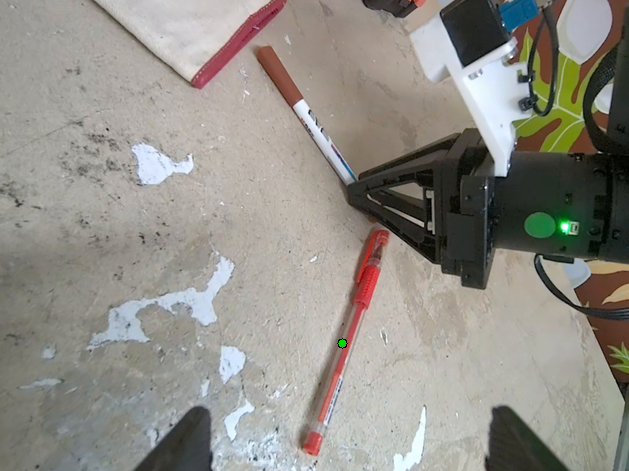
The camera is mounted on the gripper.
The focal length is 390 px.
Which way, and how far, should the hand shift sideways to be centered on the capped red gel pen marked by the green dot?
left: 0.005 m
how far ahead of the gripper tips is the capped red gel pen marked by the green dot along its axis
0.110 m
